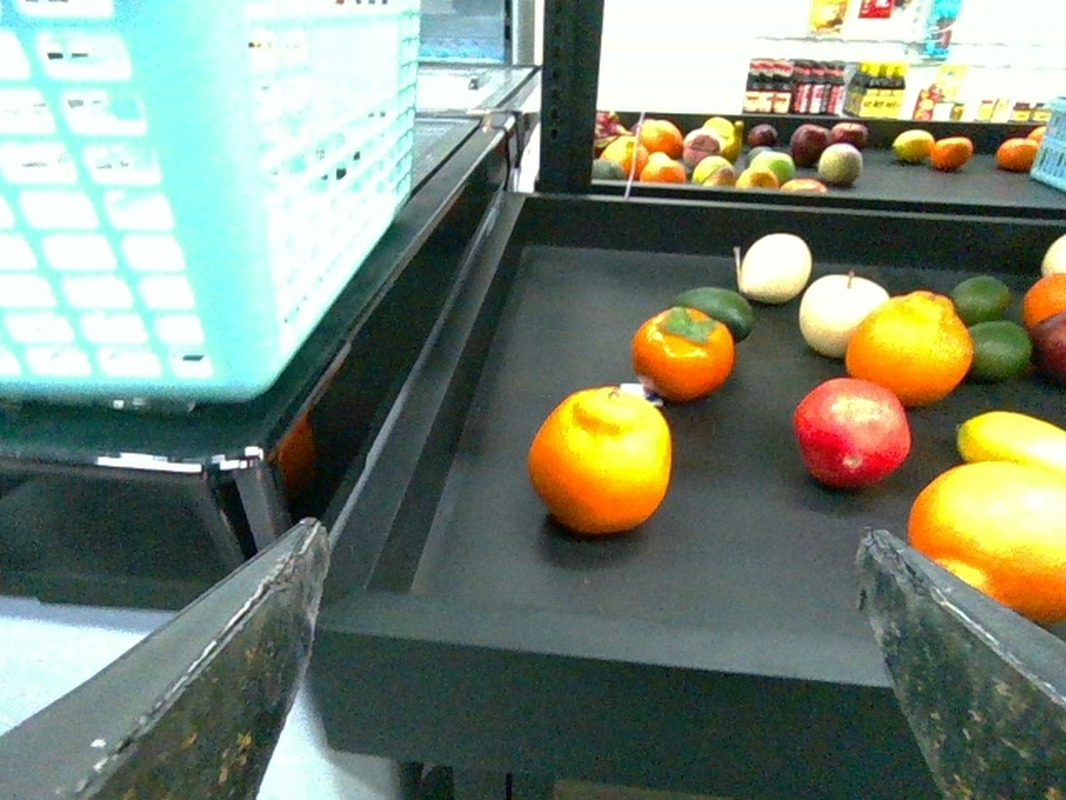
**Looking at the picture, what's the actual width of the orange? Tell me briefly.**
I'd estimate 10.0 centimetres.

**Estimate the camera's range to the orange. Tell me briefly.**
Roughly 42.8 centimetres.

